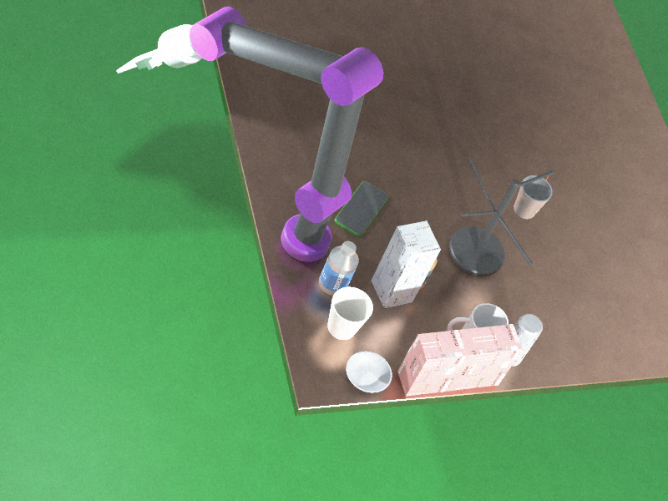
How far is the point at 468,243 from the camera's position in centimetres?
324.1

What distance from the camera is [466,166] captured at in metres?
3.39

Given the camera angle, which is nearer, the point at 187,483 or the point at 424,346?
the point at 424,346

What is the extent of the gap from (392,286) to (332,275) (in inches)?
4.97

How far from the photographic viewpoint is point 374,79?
8.998ft

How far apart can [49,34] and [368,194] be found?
1594mm

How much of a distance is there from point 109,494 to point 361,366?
0.96 metres

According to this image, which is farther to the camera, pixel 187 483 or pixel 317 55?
pixel 187 483

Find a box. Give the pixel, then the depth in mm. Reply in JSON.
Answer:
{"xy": [459, 359], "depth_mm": 2908}

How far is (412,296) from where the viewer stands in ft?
10.19

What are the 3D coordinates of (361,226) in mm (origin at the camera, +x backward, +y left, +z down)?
(-3201, -61, -52)

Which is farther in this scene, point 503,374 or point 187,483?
point 187,483

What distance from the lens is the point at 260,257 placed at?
311.4cm

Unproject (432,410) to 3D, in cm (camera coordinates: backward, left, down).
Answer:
(-400.7, -26.9, 43.8)

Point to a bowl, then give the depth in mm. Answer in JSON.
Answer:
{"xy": [369, 371], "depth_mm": 2997}

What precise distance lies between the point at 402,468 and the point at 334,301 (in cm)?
101.6

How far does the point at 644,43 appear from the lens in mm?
5070

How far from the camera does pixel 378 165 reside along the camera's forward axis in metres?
3.32

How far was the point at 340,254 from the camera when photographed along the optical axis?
3006 millimetres
